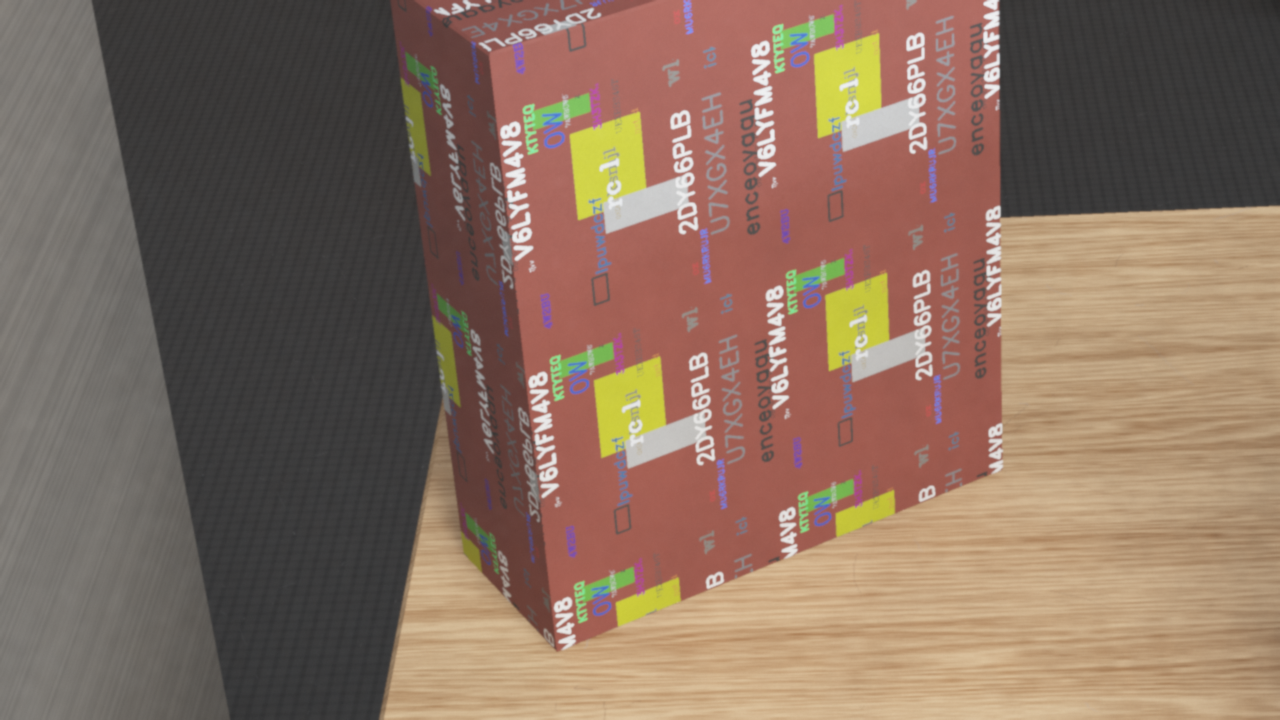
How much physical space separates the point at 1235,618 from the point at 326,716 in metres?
1.179

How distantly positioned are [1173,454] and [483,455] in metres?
0.239

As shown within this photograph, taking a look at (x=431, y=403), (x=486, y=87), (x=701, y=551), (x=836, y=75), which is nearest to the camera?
(x=486, y=87)

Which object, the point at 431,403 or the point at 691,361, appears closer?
the point at 691,361

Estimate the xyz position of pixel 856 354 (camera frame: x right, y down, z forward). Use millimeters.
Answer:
(69, -2, 895)

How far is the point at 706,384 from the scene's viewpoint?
868 mm

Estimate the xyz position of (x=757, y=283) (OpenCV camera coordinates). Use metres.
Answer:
(0.036, -0.023, 0.861)

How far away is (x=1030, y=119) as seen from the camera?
2.657m

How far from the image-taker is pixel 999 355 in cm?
92.7

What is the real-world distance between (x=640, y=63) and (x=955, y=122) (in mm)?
121

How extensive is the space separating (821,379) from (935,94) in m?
0.098

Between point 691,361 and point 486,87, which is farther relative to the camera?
point 691,361

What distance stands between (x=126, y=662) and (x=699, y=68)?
40.9 centimetres

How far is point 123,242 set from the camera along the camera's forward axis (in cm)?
111.6

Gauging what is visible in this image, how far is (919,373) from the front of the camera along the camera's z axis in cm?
91.2

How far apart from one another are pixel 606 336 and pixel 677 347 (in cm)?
2.7

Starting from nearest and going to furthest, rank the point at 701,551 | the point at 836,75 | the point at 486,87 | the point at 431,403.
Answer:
the point at 486,87, the point at 836,75, the point at 701,551, the point at 431,403

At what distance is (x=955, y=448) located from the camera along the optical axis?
0.936 metres

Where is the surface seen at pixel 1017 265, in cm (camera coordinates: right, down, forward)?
(14.3, -3.6, 106.8)

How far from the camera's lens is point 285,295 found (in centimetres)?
247.8

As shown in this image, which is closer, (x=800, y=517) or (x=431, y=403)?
(x=800, y=517)

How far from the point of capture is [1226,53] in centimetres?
274.4

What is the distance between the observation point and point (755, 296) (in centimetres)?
86.3
